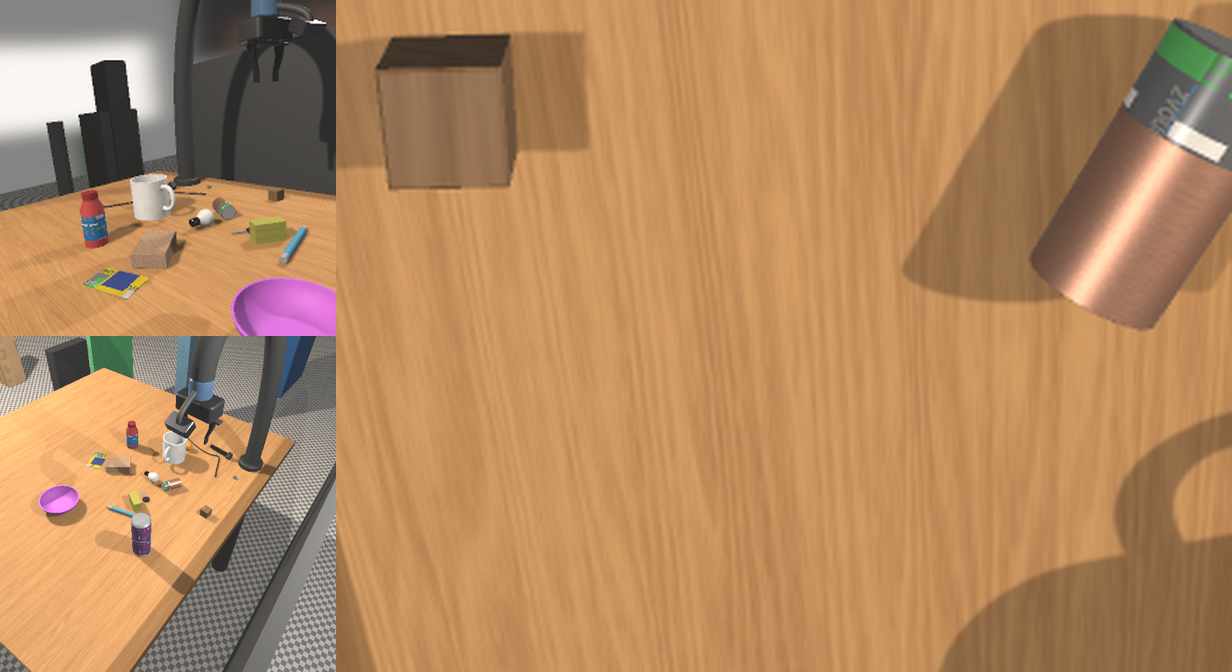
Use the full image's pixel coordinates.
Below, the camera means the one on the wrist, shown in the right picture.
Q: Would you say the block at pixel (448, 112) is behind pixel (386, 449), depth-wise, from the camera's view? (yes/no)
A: No.
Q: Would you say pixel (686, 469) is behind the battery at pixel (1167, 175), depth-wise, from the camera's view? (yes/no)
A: Yes.
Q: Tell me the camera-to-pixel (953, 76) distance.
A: 36.8 centimetres.
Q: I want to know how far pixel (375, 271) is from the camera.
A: 37.6 centimetres.
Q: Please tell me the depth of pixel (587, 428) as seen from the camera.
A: 40.0 centimetres.
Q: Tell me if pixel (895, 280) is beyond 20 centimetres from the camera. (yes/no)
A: Yes.
